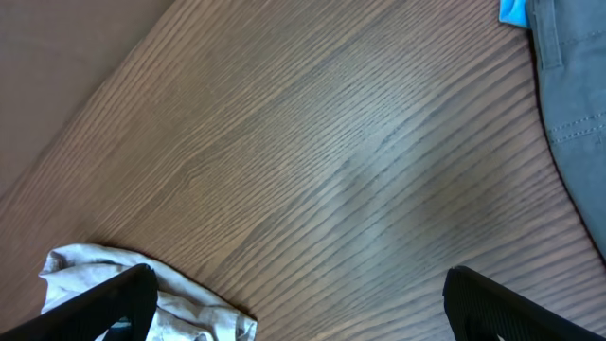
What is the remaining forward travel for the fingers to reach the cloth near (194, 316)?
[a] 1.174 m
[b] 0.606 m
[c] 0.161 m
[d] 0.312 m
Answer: [c] 0.161 m
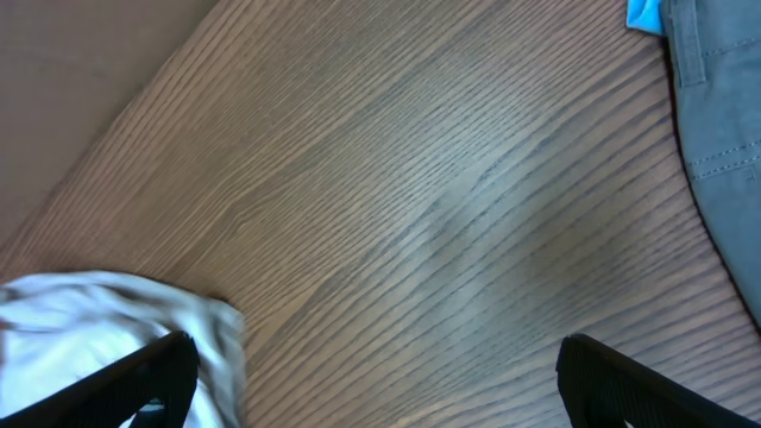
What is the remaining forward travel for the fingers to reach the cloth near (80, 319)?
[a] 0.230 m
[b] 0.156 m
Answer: [a] 0.230 m
